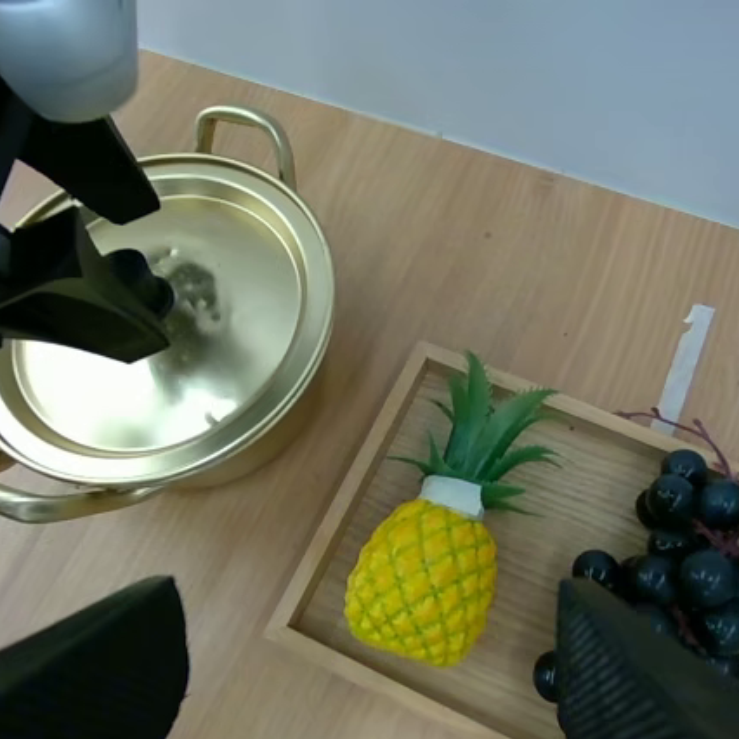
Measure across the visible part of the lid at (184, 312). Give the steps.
Actual size ≈ 16.5 cm
Opposite edges: (59, 477), (283, 184)
Size in pixels = √((283 - 59)² + (477 - 184)²) = 369 px
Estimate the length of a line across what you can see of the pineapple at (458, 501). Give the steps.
Actual size ≈ 11.1 cm
Opposite edges: (394, 651), (502, 403)
Size in pixels = √((502 - 394)² + (651 - 403)²) = 270 px
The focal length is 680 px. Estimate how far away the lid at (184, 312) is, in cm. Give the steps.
Distance from the camera = focal length · actual size / size in pixels = 680 · 16.5 / 369 = 30.4 cm
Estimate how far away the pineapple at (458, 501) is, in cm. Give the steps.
Distance from the camera = focal length · actual size / size in pixels = 680 · 11.1 / 270 = 28.0 cm
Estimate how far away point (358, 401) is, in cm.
36.0
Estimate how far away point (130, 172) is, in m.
0.28
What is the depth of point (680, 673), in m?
0.08
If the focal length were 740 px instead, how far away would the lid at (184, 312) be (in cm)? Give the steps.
Distance from the camera = focal length · actual size / size in pixels = 740 · 16.5 / 369 = 33.1 cm
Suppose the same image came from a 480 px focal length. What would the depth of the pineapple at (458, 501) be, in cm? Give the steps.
Distance from the camera = focal length · actual size / size in pixels = 480 · 11.1 / 270 = 19.7 cm
